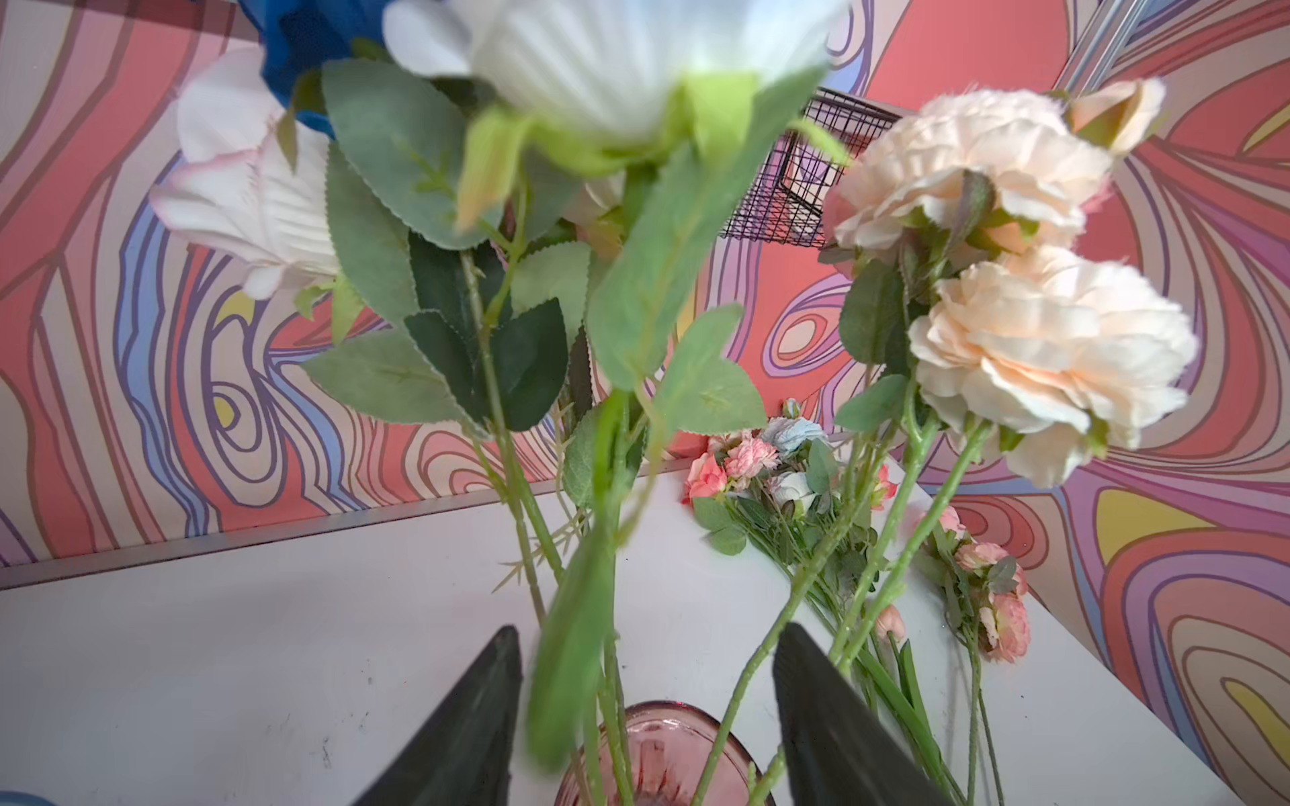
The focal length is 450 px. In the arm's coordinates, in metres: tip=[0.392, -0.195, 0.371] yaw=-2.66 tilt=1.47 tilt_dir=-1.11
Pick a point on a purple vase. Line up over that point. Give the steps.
Purple vase: at (669, 729)
Going straight down, the gripper lands: below the image
Offset right in the image ≈ 0.041 m
Offset up in the image ≈ 0.051 m
Image right, in the arm's axes = (cos(yaw), sin(yaw)) = (cos(-2.66), sin(-2.66)) = (-0.886, -0.463)
Image up, in the arm's axes = (-sin(yaw), cos(yaw)) = (0.463, -0.886)
Move = offset right × image right + offset up × image up = 0.041 × (-0.886, -0.463) + 0.051 × (0.463, -0.886) = (-0.013, -0.064) m
Target = tip + move = (0.392, -0.195) + (-0.013, -0.064) = (0.379, -0.259) m
Distance to move = √((-0.013)² + (-0.064)²) = 0.065 m
Lined up before the move (within 0.02 m)? 0.065 ≥ 0.02, so no
